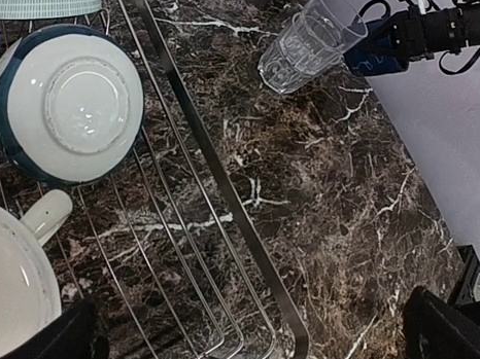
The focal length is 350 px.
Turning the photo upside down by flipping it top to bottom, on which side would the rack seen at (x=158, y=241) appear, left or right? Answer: left
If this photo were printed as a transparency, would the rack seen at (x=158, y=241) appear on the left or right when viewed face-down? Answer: right
